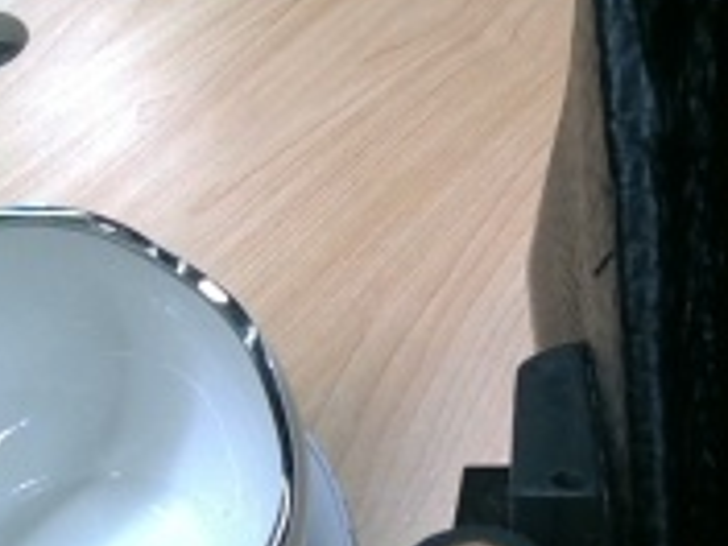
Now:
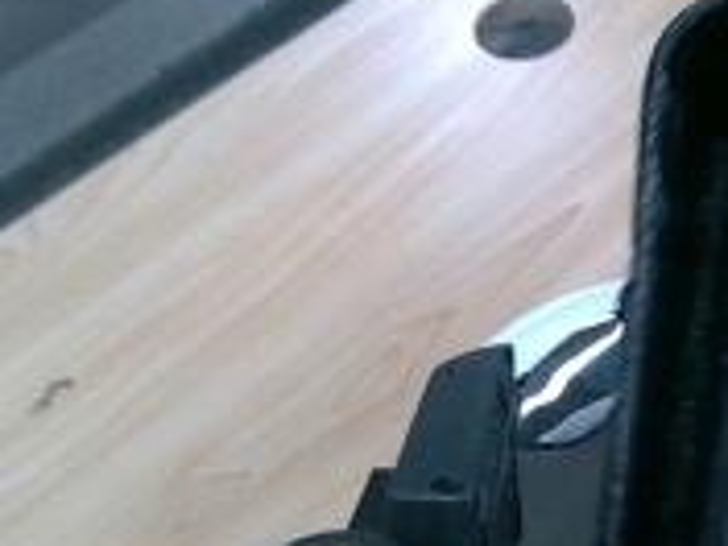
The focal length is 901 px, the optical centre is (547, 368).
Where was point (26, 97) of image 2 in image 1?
out of view
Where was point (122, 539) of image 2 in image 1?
out of view
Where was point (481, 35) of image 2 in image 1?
out of view
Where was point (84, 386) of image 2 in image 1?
out of view
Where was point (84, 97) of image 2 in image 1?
out of view
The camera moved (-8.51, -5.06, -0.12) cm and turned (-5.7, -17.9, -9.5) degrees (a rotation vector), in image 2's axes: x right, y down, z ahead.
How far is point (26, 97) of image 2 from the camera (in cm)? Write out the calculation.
In image 1: out of view, so can't triangulate
Depth by eye ≈ 130.3 cm
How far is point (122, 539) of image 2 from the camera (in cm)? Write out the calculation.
In image 1: out of view, so can't triangulate
Depth by eye ≈ 32.3 cm
